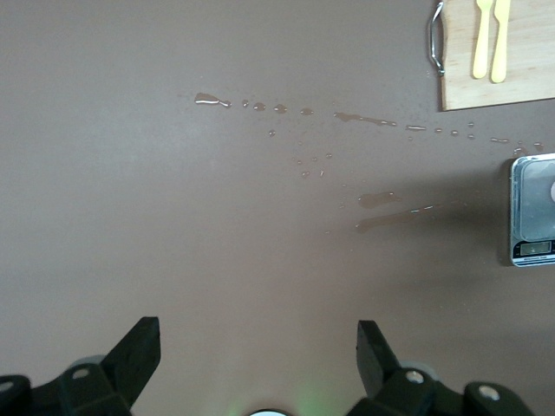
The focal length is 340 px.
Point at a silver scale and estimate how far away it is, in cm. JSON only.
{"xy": [532, 172], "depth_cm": 57.0}
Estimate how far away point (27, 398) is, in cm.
9.8
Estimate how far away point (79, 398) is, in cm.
9.2
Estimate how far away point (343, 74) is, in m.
0.578
